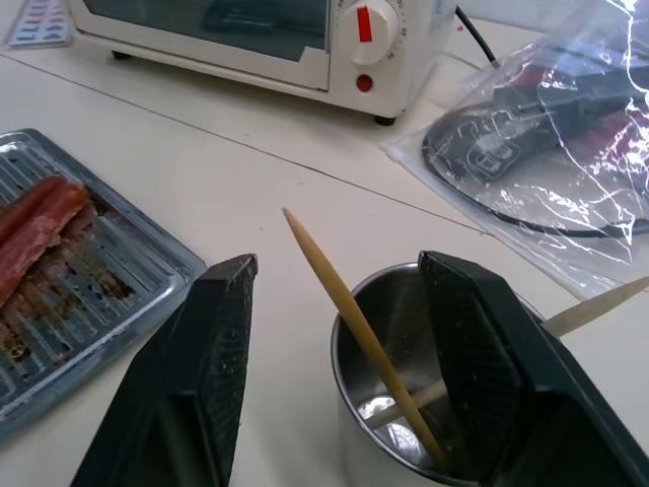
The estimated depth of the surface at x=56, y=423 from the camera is 0.168 metres.
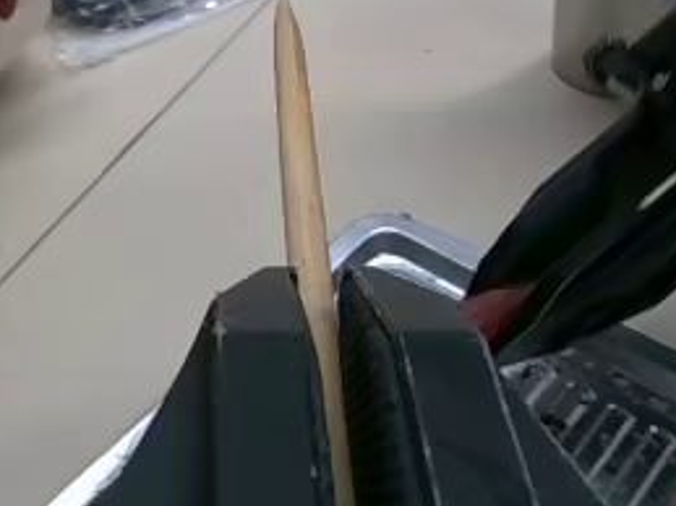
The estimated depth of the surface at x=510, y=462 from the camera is 0.069 metres.
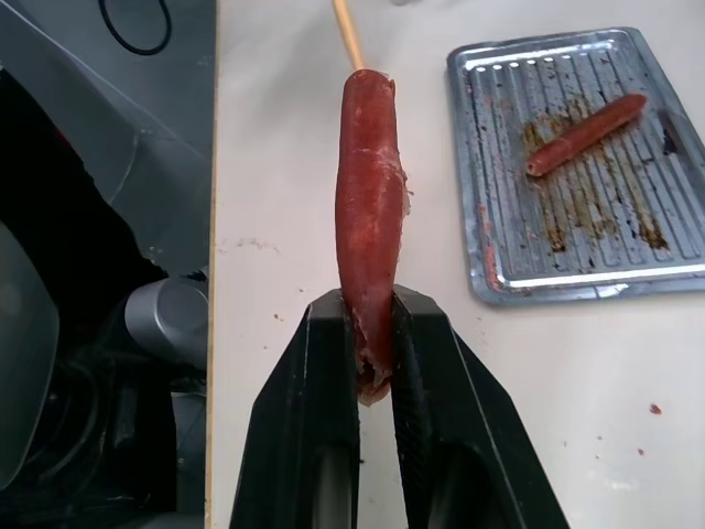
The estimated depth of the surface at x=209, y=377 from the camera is 0.250 metres.
